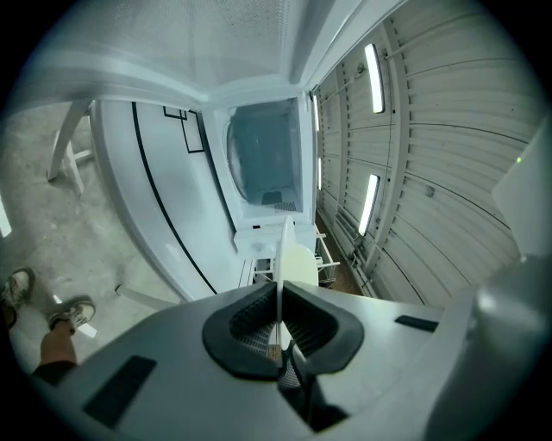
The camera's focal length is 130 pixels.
> Pick the farther one: pixel 378,289 or pixel 295,174. Tell me briefly.
I think pixel 378,289.
> Taking depth into account, what's the distance between pixel 341,184 and pixel 345,142 (meters)? Tell me briefly.
Around 1.21 m, point to point.
> Which of pixel 345,142 and pixel 341,184 is the camera farther from? Tell me briefly.
Pixel 341,184 is more distant.
